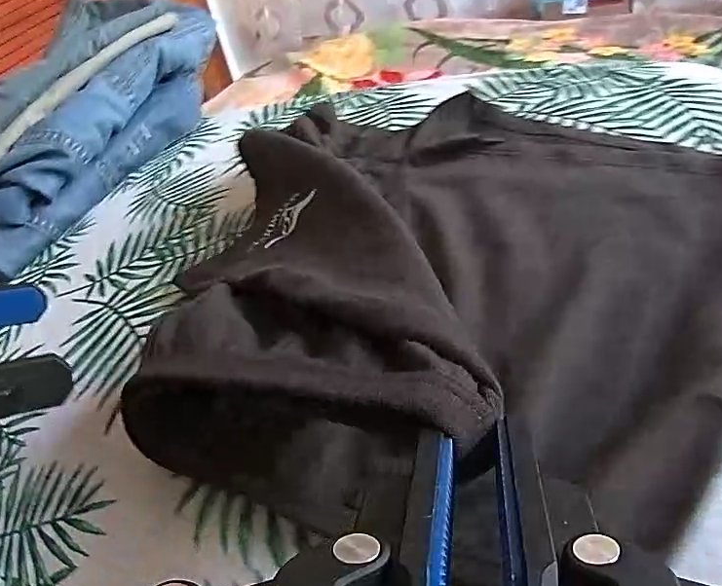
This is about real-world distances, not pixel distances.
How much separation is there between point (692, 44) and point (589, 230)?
1193 mm

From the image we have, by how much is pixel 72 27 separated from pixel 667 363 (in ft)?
1.812

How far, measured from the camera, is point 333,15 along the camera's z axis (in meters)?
2.213

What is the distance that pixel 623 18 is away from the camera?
134.7cm

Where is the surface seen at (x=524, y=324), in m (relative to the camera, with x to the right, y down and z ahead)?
(0.057, 0.011, 0.214)

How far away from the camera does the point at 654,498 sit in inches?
5.72

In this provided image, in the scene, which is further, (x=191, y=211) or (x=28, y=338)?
(x=191, y=211)

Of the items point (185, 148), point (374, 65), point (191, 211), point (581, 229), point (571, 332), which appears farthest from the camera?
point (374, 65)

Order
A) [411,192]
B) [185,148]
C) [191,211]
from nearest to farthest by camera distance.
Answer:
[411,192] < [191,211] < [185,148]

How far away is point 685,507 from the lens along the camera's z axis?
141 millimetres

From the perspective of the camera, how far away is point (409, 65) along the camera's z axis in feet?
4.383

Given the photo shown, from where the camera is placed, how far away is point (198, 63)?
0.560m

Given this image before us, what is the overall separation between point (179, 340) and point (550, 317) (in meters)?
0.126

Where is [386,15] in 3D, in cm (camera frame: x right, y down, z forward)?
(6.6, -101.4, 214.8)

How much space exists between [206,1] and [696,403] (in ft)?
8.578

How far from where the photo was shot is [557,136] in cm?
32.6

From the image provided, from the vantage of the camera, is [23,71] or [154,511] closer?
[154,511]

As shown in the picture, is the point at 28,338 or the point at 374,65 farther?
the point at 374,65

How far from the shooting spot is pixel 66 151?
0.437 metres

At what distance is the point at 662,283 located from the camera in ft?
0.701

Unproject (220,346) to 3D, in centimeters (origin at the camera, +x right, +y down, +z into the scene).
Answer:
(-4.4, 1.6, 19.3)

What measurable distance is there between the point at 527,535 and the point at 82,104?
485mm

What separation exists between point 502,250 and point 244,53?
2.480 metres
